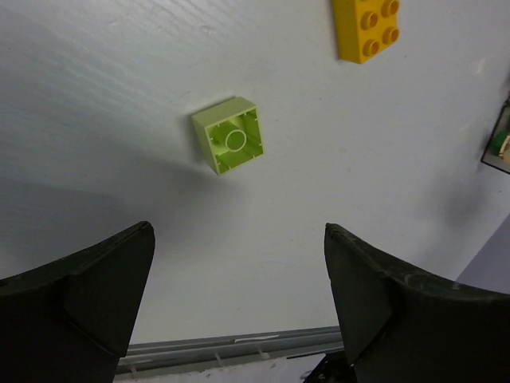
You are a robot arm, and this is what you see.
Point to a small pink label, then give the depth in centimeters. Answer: I'd need a view that shows the small pink label, and this one doesn't.
Can you see the lime lego? Answer: yes
